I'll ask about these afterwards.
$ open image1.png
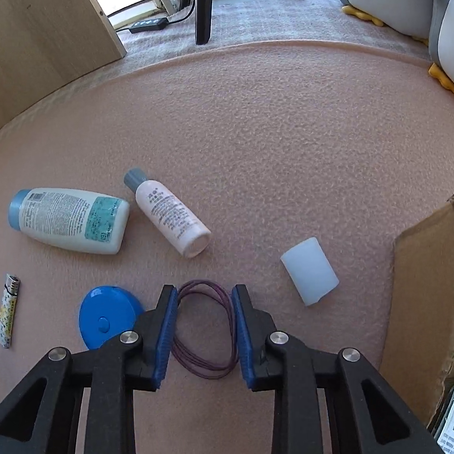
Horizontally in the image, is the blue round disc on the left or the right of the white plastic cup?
Left
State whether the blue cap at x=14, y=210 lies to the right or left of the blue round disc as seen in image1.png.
Left
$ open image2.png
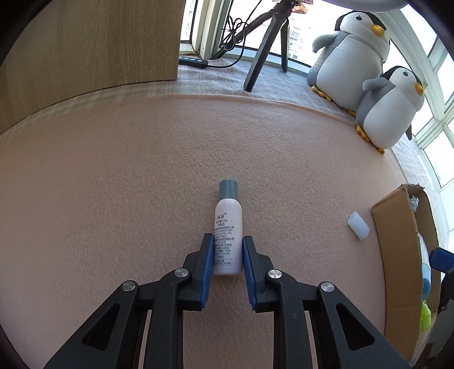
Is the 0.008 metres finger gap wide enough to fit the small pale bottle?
No
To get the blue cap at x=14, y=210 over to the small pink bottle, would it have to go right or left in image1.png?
Right
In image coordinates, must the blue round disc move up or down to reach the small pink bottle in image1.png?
Up
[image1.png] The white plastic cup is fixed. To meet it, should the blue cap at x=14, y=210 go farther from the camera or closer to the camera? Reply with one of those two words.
Closer
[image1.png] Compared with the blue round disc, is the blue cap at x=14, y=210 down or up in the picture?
Up
